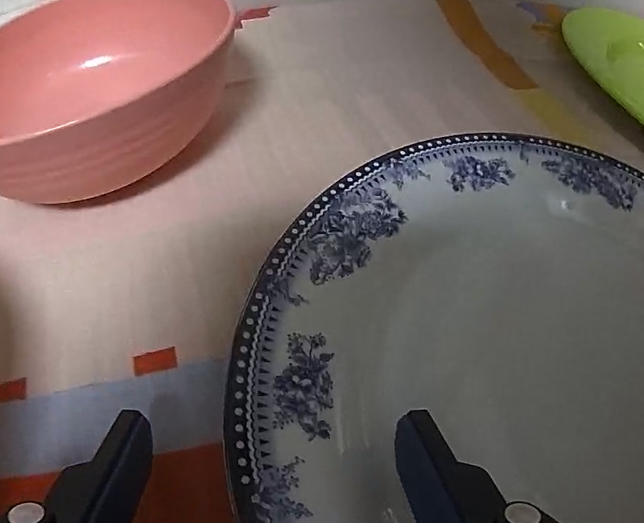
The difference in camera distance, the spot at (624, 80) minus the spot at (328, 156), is 5.6 centimetres.
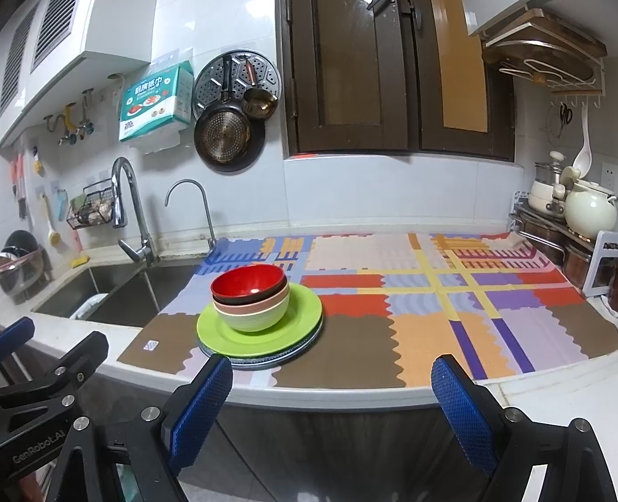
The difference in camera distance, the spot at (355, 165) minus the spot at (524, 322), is 37.7 centimetres.
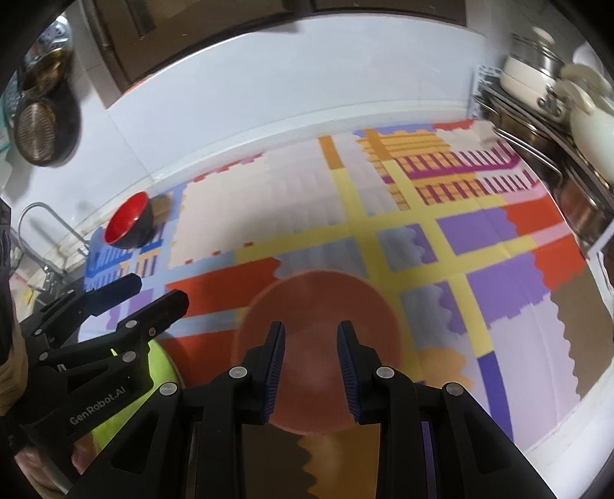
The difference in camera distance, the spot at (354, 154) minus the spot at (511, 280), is 15.5 centimetres.
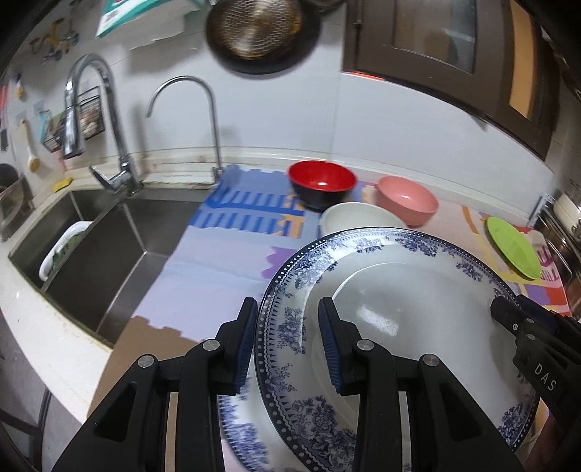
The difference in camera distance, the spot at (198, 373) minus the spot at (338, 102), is -30.4 centimetres.
